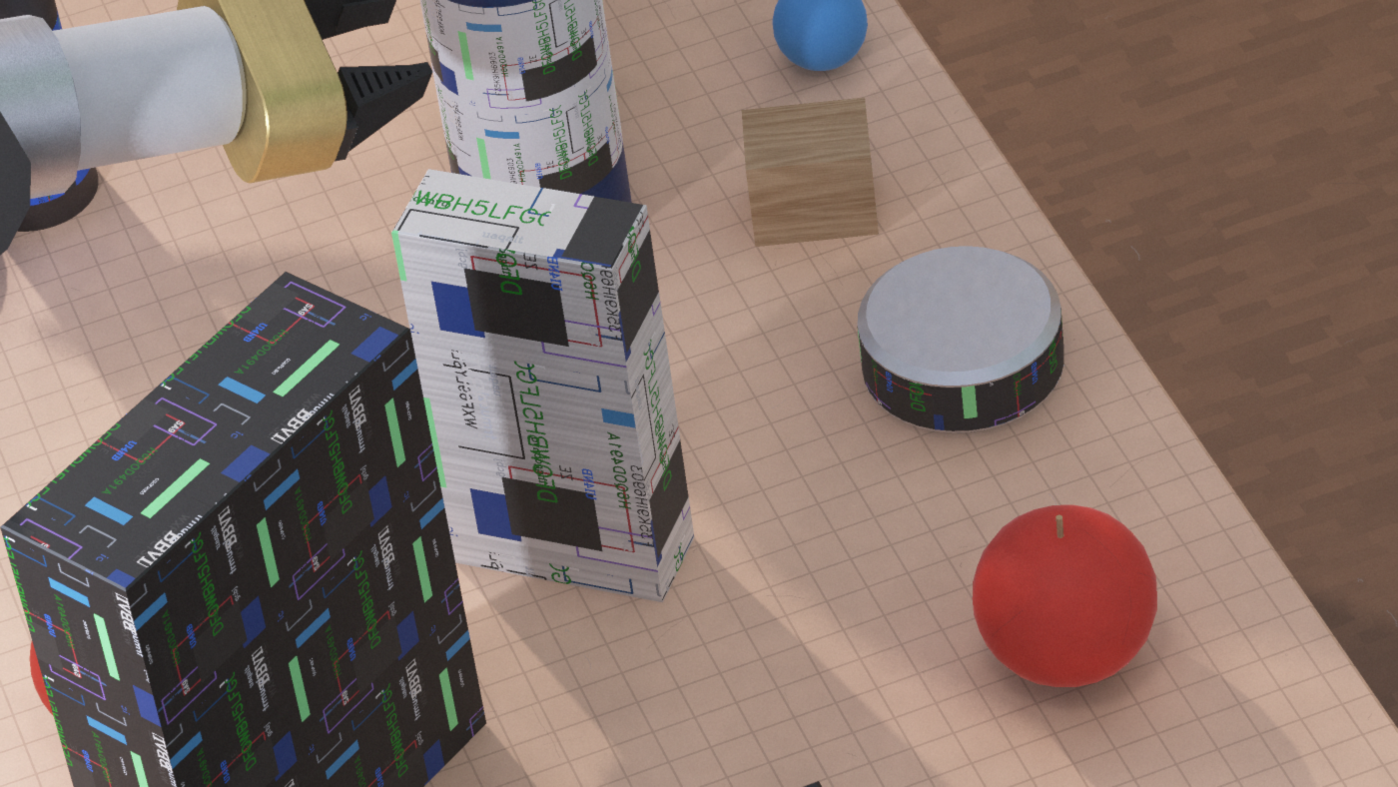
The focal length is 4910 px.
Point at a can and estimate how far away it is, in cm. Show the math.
Location: (961, 339)
Edges: (860, 346), (1063, 332)
Size in pixels = √((1063 - 860)² + (346 - 332)²) = 203 px
Actual size ≈ 8.4 cm
Depth = focal length · actual size / size in pixels = 4910 · 8.4 / 203 = 203.2 cm
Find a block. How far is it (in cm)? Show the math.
Location: (809, 172)
Edges: (802, 104), (816, 239)
Size in pixels = √((816 - 802)² + (239 - 104)²) = 136 px
Actual size ≈ 5.9 cm
Depth = focal length · actual size / size in pixels = 4910 · 5.9 / 136 = 213.0 cm
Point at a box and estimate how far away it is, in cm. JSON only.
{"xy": [546, 383], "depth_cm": 191.4}
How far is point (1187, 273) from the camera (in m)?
3.07
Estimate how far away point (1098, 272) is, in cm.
307.9
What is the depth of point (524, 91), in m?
2.06
